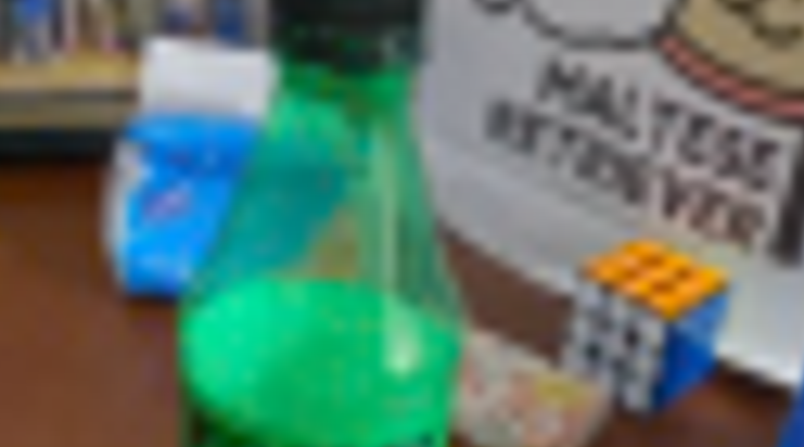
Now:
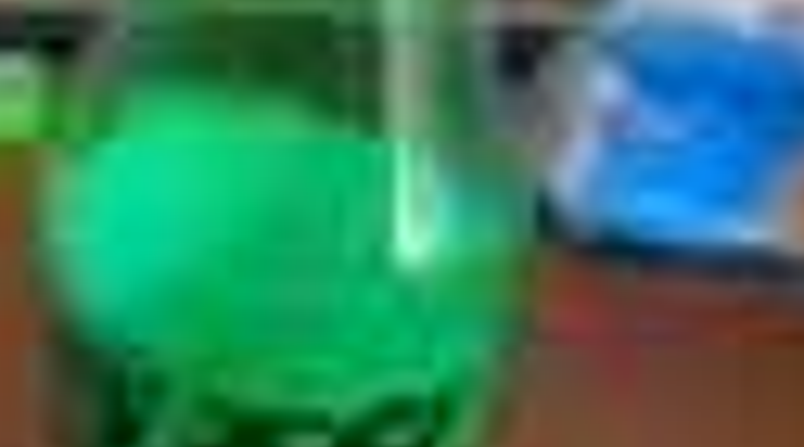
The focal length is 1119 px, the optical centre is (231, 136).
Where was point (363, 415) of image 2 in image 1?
moved
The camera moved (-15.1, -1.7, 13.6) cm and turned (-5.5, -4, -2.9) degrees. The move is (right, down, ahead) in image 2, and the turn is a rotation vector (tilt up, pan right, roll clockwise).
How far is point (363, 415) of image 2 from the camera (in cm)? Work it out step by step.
Match in image 1: it moved, so can't triangulate
Estimated depth ~ 12.4 cm
